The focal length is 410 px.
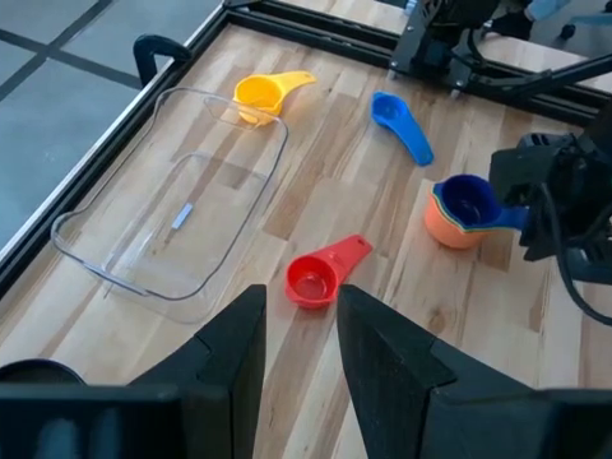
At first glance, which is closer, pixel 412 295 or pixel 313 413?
pixel 313 413

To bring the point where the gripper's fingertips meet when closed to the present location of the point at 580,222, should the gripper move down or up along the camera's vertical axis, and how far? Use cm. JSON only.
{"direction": "up", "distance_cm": 2.6}

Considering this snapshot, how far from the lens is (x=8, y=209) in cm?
146.0

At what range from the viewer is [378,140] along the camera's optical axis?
0.632 m

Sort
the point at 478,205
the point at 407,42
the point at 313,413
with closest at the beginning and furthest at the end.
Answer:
the point at 313,413 < the point at 478,205 < the point at 407,42

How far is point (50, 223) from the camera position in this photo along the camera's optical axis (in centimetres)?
49.5

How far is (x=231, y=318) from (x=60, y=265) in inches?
19.16

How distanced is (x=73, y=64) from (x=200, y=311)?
195.7cm

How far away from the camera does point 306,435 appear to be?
414 millimetres

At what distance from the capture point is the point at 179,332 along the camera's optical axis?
45.3 cm

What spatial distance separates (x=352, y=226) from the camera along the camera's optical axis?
21.62 inches

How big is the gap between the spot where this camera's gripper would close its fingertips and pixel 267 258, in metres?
0.406

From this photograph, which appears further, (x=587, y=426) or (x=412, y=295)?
(x=412, y=295)

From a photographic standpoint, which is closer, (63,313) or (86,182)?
(63,313)

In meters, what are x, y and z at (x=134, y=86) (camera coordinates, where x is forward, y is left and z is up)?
(1.847, 0.795, 0.665)

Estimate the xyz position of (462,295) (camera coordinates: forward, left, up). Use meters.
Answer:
(0.514, -0.187, -0.079)

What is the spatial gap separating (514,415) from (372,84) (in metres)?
0.708

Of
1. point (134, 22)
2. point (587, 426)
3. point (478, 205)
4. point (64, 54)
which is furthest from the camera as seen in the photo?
point (134, 22)

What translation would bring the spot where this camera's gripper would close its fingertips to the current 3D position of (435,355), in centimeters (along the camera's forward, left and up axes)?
(-3.9, -2.1, -0.1)

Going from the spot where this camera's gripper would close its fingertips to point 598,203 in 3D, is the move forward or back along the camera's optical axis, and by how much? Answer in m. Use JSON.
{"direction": "forward", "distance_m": 0.267}

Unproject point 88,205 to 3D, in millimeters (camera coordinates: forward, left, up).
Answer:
(522, 288, 31)

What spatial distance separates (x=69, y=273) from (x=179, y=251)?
0.436 ft

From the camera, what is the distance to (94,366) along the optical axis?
423 mm

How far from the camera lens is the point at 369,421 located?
0.278 ft

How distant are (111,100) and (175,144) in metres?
1.460

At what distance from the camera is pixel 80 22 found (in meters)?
2.065

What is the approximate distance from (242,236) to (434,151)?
317mm
